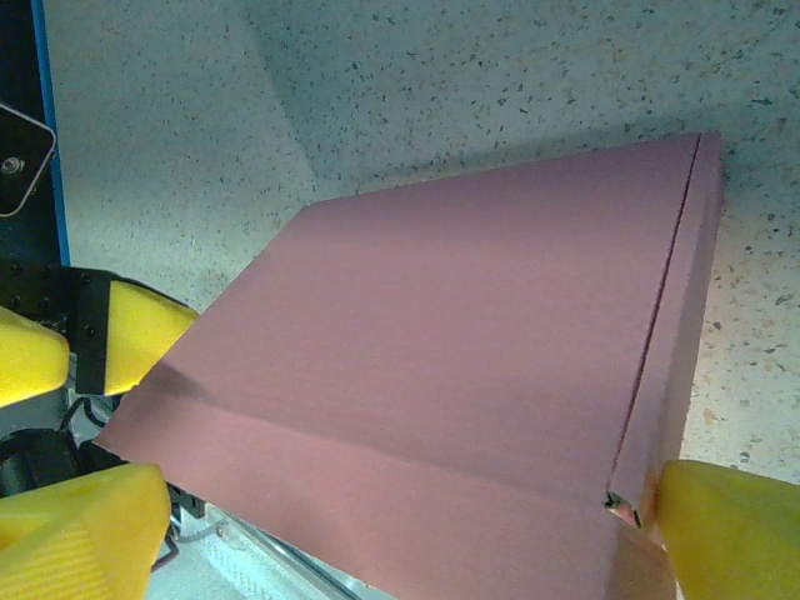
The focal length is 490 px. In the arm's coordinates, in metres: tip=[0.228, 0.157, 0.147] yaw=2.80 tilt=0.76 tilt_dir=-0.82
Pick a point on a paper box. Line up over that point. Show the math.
Paper box: at (420, 393)
Spot straight below the gripper: (429, 474)
Error right in the picture ≈ -0.014 m
Error up in the picture ≈ 0.010 m
Picture right, in the arm's axes = (cos(yaw), sin(yaw)) = (cos(2.80), sin(2.80)) = (-0.942, 0.335)
Picture up, in the arm's axes = (-sin(yaw), cos(yaw)) = (-0.335, -0.942)
Move = error right × picture right + error up × picture up = -0.014 × (-0.942, 0.335) + 0.010 × (-0.335, -0.942) = (0.010, -0.014) m
Target = tip + move = (0.228, 0.157) + (0.010, -0.014) = (0.238, 0.143) m
Distance to move = √(0.010² + (-0.014)²) = 0.017 m
Lined up already (within 0.02 m)? 0.017 < 0.02, so yes
